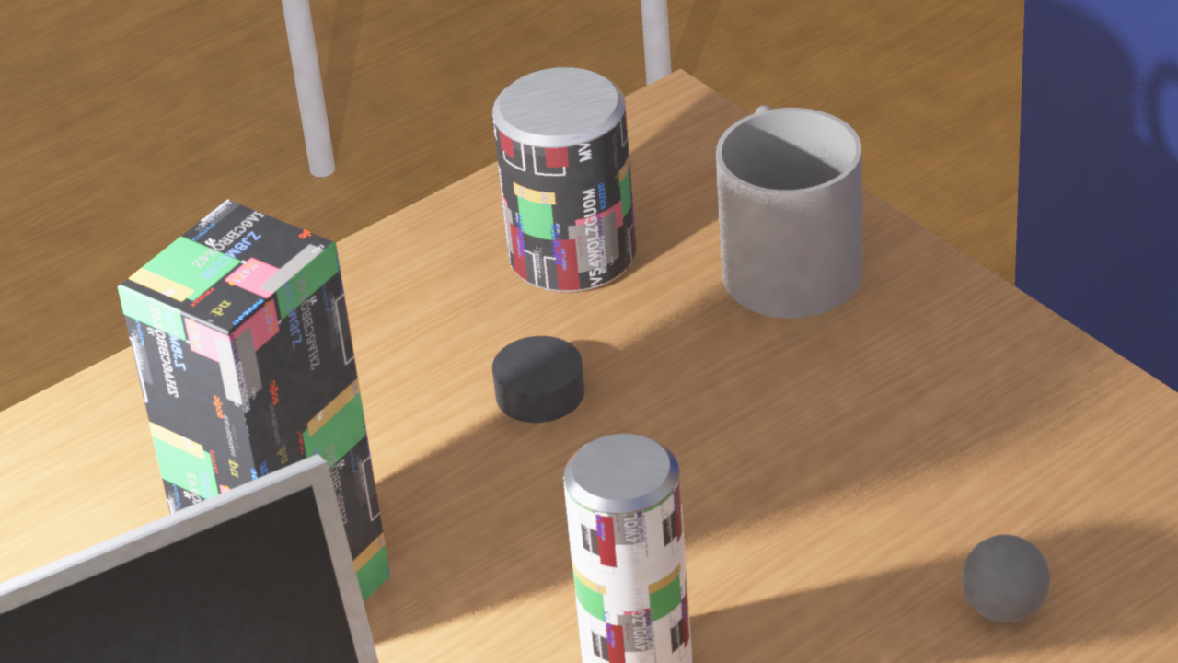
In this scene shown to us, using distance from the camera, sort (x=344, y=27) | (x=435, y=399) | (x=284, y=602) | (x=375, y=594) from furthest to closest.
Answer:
(x=344, y=27) → (x=435, y=399) → (x=375, y=594) → (x=284, y=602)

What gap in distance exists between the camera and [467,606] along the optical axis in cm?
139.8

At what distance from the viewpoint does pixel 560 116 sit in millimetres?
1530

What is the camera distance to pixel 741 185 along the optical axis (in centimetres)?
151.0

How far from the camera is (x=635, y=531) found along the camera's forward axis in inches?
49.68

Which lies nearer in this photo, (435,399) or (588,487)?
(588,487)

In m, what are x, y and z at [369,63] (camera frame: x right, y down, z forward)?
(-0.255, -0.311, 3.224)

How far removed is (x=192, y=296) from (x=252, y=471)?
0.090m

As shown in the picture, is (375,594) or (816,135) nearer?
(375,594)

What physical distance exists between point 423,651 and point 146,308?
0.236m

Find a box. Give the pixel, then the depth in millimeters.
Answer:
(253, 367), 1259 millimeters

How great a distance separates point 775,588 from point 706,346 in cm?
19.3

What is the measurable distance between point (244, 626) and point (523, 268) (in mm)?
440

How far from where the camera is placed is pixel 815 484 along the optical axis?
1.449 m

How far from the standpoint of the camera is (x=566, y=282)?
5.171 ft

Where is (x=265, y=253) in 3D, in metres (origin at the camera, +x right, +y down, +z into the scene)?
(-0.149, -0.036, 1.277)

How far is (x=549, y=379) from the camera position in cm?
149.7

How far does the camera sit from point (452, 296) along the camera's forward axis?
159.1 centimetres
